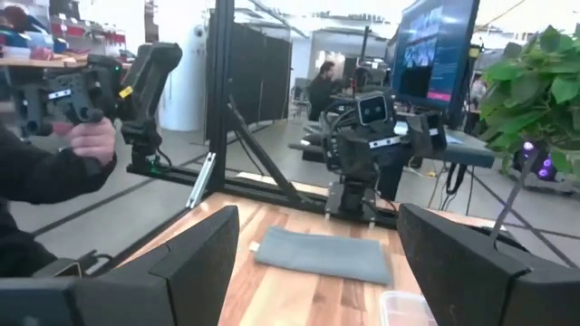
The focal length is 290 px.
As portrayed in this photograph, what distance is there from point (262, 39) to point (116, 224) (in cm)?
329.2

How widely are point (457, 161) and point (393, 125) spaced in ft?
2.433

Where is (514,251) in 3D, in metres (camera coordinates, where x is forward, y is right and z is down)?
(0.067, 0.051, 0.020)

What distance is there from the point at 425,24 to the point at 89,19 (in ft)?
14.945

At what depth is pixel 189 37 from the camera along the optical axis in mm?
3934

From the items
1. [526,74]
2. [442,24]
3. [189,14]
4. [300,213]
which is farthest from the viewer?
[189,14]

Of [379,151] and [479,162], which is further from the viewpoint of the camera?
[479,162]

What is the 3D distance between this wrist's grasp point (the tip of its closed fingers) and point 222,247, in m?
0.038

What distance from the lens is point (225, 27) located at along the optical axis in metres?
0.674

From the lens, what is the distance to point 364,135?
0.449 m

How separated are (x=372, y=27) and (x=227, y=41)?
4204 millimetres

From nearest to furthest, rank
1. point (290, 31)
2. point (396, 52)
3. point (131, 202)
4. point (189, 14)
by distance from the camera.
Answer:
point (396, 52) → point (131, 202) → point (189, 14) → point (290, 31)

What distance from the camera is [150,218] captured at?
87.82 inches

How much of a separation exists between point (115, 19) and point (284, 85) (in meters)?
2.557

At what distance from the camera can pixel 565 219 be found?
311.5 centimetres

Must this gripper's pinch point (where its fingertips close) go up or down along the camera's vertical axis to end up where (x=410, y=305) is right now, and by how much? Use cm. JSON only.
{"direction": "down", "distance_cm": 15.8}

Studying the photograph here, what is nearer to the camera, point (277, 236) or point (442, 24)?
point (277, 236)

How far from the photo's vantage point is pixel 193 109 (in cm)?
435.6

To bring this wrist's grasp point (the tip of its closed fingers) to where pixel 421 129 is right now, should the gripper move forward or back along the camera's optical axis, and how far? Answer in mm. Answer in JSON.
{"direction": "forward", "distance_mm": 310}

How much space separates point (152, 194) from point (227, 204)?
216.8cm

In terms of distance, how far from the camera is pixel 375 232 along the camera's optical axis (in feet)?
2.242

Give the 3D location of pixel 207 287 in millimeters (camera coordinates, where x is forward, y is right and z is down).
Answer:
(79, -22, 33)

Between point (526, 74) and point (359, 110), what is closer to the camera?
point (526, 74)

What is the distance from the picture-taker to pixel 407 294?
36.8 cm

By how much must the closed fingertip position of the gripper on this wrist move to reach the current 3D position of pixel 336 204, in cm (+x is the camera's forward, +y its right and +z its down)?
(63.7, 10.4, 8.2)

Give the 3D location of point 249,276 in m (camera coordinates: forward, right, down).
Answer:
(0.492, -0.069, 0.188)

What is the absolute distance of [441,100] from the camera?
36.98 inches
